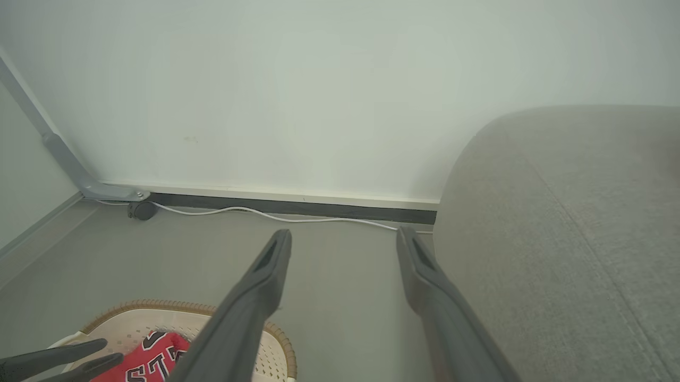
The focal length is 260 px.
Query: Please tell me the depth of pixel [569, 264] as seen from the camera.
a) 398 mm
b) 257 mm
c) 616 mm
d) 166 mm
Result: d) 166 mm
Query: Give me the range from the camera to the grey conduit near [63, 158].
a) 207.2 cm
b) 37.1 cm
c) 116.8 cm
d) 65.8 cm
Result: d) 65.8 cm
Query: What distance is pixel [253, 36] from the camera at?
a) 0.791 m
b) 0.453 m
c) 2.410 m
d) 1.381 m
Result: b) 0.453 m
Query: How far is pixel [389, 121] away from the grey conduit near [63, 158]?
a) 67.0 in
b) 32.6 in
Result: b) 32.6 in
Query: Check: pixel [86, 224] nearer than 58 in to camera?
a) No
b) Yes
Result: b) Yes
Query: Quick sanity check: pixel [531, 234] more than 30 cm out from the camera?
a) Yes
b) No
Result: b) No
